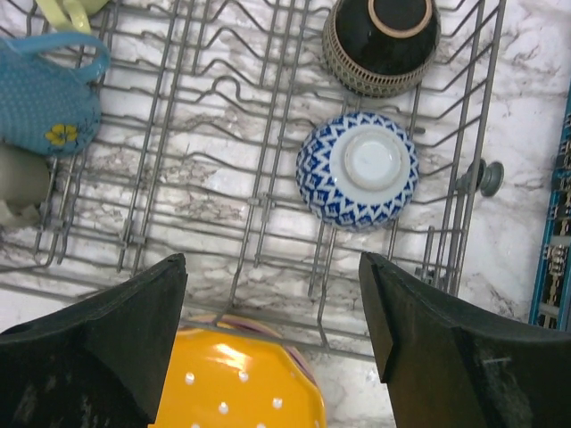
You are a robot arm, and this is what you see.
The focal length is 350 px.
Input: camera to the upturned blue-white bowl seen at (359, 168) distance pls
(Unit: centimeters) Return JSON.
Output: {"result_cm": 28.3}
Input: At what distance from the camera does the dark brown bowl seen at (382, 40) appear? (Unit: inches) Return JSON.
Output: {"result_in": 11.6}
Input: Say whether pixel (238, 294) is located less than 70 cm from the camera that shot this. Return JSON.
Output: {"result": true}
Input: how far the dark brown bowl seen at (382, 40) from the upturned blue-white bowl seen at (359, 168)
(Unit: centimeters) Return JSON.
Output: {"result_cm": 11.4}
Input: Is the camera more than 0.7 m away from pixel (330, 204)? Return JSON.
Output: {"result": false}
